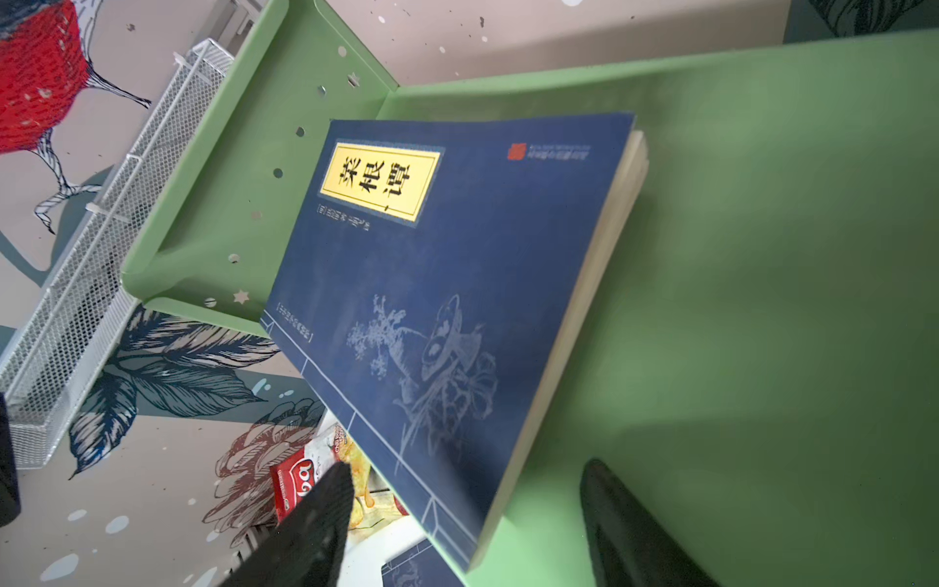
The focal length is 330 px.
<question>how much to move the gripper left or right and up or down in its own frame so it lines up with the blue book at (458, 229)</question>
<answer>left by 0.5 cm / up by 5.0 cm</answer>
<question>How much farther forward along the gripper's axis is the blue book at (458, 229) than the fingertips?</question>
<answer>6.2 cm</answer>
